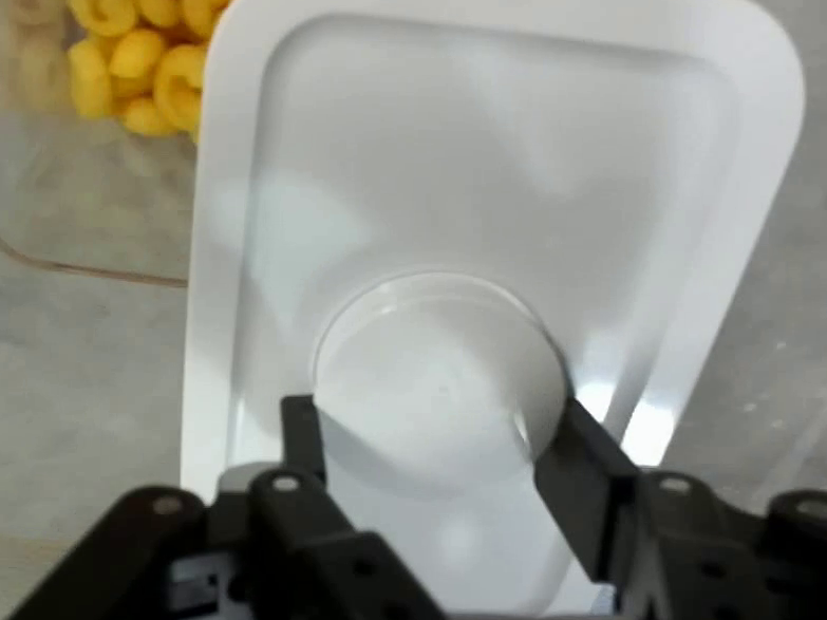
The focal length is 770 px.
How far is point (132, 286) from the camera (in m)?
0.476
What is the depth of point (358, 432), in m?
0.158
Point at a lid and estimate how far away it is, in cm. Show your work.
Position in the image: (500, 141)
Opposite edges: (192, 264), (726, 309)
Span in the image = sqrt((726 - 192)**2 + (309 - 264)**2) = 536 px
Actual span ~ 10.5 cm
Depth = focal length * actual span / span in the image = 770 * 10.5 / 536 = 15.1 cm
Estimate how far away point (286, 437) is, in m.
0.144
